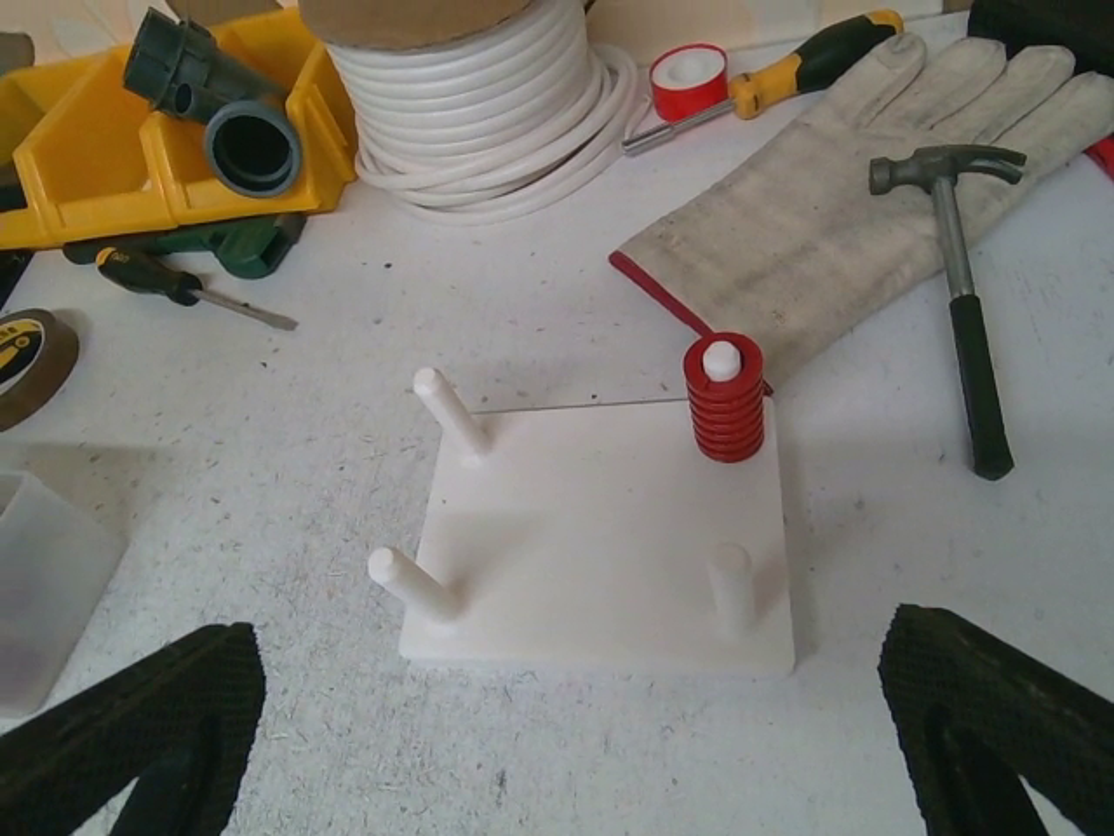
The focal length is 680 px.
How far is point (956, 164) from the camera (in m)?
0.32
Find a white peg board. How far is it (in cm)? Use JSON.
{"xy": [592, 540], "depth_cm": 28.9}
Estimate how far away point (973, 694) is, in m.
0.07
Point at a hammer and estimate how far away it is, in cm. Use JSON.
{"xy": [966, 296], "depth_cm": 28.9}
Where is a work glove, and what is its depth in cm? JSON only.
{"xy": [836, 209], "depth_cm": 34.2}
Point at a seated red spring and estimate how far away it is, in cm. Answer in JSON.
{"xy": [724, 404], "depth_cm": 25.7}
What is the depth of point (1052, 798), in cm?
6.3
